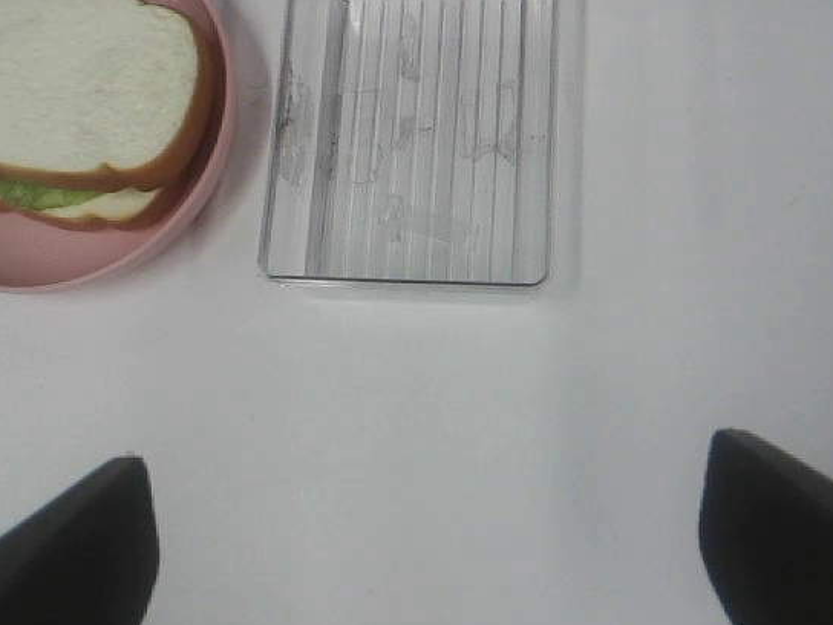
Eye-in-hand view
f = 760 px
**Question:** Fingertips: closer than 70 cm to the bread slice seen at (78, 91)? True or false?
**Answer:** true

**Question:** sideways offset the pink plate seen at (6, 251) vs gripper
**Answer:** left by 21.2 cm

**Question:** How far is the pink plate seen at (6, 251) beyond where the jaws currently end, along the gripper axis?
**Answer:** 29.9 cm

